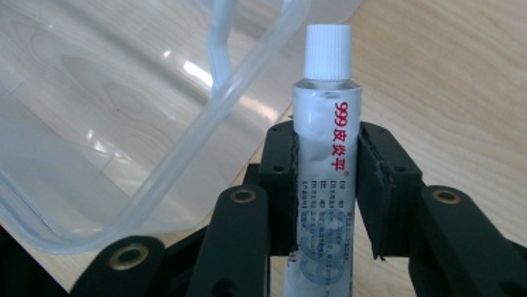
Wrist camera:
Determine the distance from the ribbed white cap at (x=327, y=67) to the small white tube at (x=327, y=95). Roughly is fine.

9 millimeters

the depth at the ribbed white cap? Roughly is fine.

91 millimeters

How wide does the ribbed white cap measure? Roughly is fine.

14 millimeters

